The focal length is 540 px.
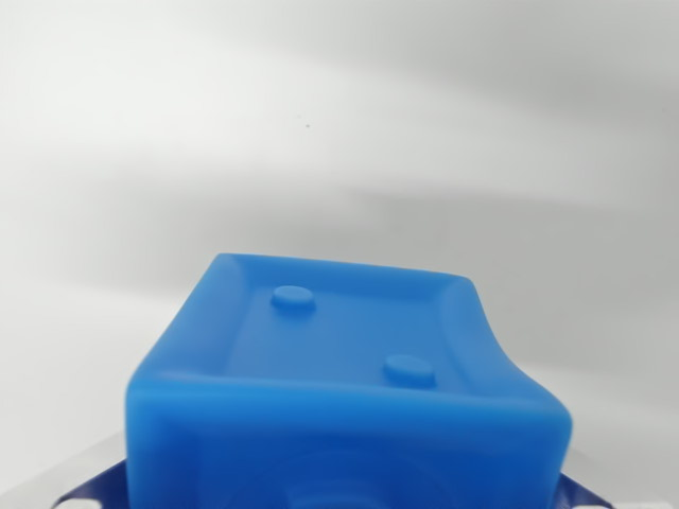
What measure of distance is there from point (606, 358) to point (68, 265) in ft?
0.601

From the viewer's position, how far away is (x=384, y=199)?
17.0cm

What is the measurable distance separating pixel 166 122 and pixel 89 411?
0.107 meters

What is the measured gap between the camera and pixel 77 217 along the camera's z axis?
17.2cm

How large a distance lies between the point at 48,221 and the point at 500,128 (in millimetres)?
144

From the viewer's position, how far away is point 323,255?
0.175 meters

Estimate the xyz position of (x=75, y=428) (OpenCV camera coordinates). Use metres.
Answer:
(-0.098, 0.062, 0.195)

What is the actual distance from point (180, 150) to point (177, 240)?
2.9 centimetres

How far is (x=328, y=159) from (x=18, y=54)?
0.095 metres

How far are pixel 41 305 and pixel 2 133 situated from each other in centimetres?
5.7

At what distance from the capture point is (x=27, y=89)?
0.160 metres

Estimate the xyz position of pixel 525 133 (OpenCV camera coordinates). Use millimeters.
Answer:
(54, -37, 164)

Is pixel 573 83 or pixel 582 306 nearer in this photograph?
pixel 573 83

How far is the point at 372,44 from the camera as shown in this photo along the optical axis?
0.156 m

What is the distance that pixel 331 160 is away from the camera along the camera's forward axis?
0.166m

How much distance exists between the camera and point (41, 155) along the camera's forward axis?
0.166 meters

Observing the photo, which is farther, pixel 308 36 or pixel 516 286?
pixel 516 286

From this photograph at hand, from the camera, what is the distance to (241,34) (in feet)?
0.511

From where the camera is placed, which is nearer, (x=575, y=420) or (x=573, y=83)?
(x=573, y=83)

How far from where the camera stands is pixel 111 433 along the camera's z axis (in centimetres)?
19.5

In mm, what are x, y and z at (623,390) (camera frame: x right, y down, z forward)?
(96, 47, 190)
